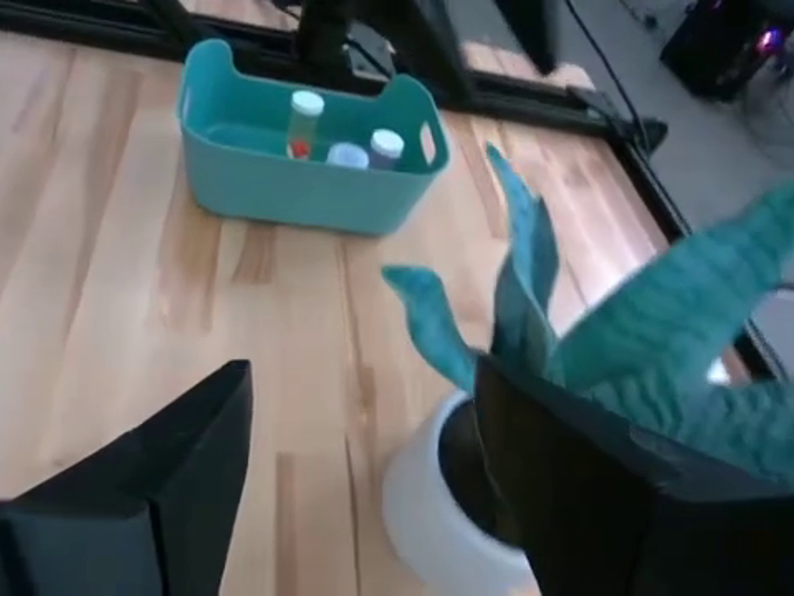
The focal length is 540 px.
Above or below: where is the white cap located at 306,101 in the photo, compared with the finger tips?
above

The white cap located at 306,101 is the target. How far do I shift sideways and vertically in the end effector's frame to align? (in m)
0.026 left, 0.047 up

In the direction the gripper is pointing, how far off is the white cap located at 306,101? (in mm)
375

